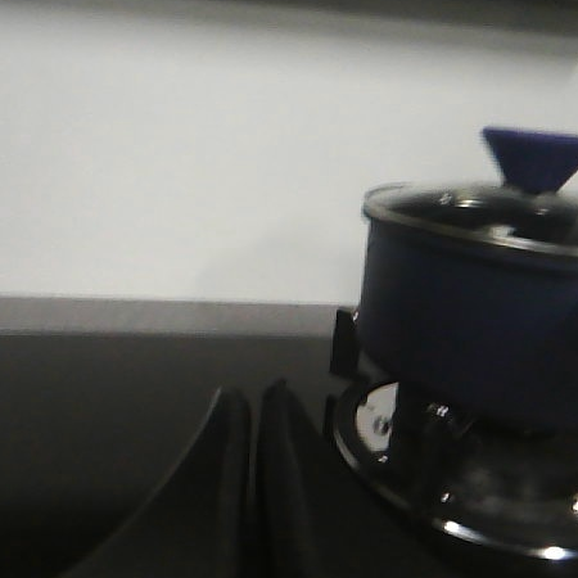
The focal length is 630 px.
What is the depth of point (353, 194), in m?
0.596
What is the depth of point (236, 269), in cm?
60.0
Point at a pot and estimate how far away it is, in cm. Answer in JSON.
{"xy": [501, 319], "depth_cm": 27.8}
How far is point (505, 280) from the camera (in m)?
0.272
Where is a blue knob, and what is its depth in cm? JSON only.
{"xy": [540, 157], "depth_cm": 30.6}
